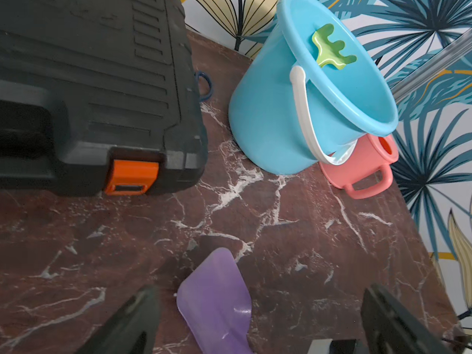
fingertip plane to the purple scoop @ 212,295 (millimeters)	98
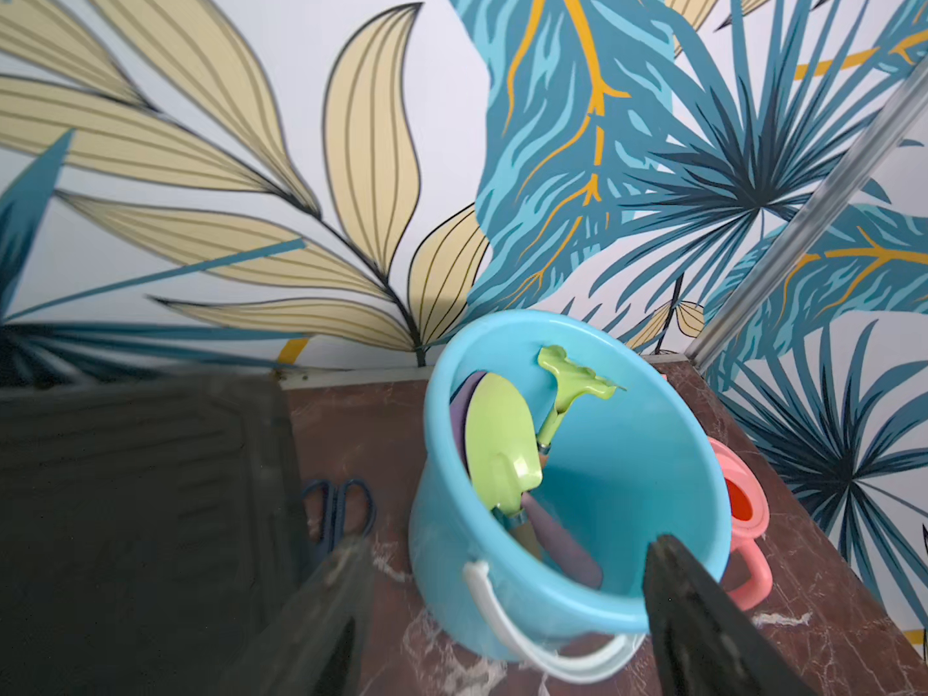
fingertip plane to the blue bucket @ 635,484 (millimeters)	202
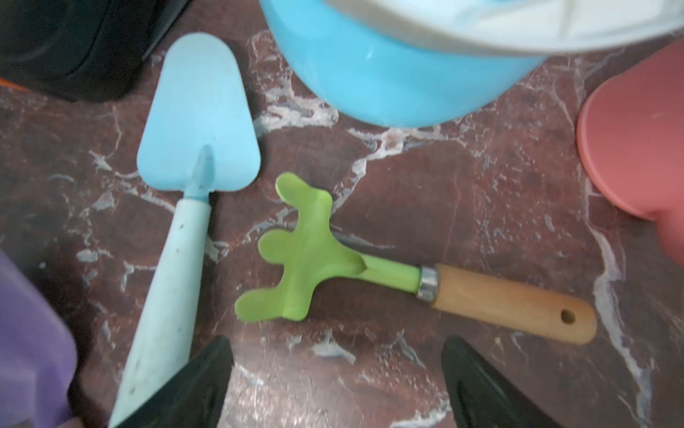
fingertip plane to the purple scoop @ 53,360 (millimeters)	20
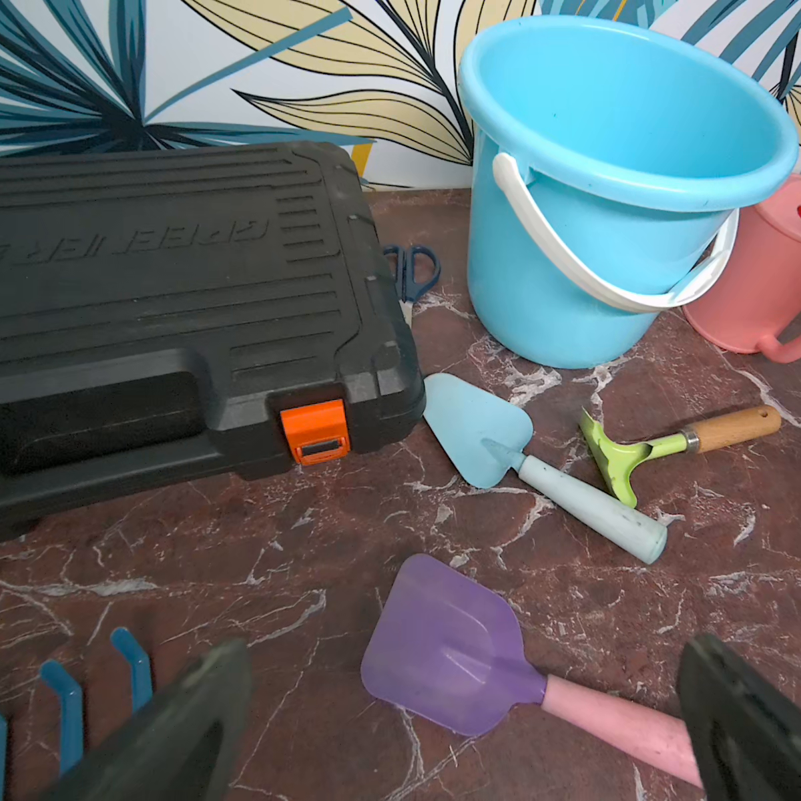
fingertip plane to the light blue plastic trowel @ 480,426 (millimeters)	240
